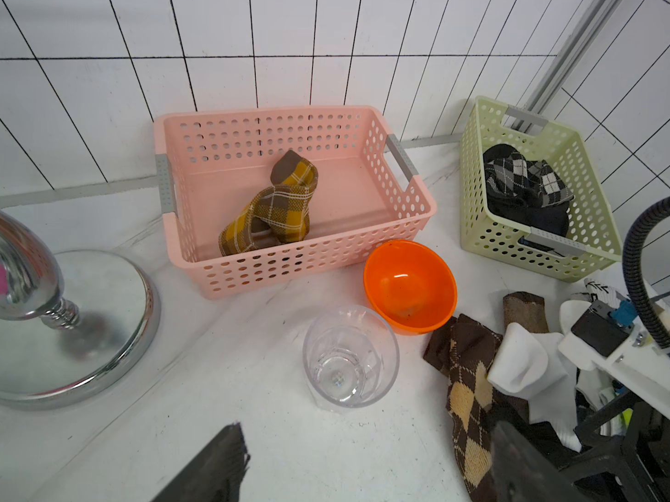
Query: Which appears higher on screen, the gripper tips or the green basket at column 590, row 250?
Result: The green basket at column 590, row 250
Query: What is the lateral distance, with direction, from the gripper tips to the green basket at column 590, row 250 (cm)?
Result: Right by 30.6 cm
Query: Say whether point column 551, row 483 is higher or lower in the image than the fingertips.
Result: Lower
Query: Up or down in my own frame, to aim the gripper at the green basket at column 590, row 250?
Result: Down
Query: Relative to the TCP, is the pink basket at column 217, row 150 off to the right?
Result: No
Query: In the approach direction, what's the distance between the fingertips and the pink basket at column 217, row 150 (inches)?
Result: Roughly 14.8 in
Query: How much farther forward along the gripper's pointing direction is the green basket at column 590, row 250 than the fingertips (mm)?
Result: Roughly 305 mm
